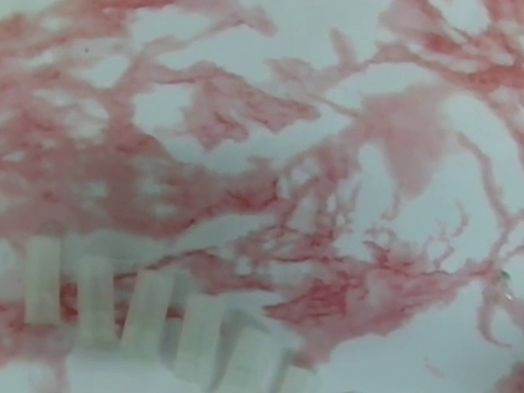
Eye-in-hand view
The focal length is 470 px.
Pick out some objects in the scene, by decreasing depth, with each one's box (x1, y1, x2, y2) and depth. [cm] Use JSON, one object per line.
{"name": "white translucent block", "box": [78, 257, 117, 347], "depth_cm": 19.0}
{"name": "white translucent block", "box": [24, 236, 61, 325], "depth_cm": 18.9}
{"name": "white translucent block", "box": [174, 294, 225, 386], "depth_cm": 18.8}
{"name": "white translucent block", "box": [120, 270, 173, 361], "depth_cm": 18.7}

